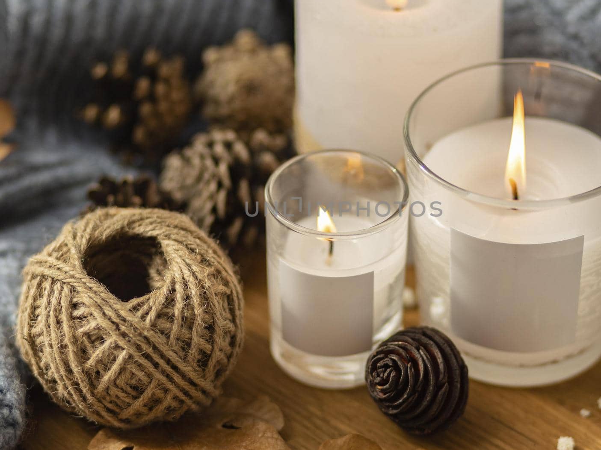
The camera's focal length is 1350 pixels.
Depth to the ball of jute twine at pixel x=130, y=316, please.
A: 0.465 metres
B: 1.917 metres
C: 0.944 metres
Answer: A
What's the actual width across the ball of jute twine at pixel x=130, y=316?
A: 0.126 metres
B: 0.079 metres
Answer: B
